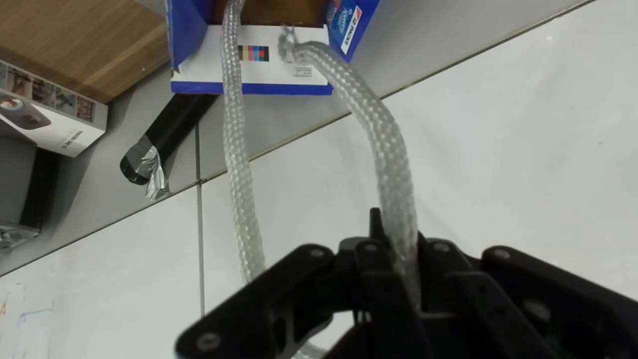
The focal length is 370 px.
[request] How much distance separates the camera from the box at (284, 75)?
[reply] ~0.373 metres
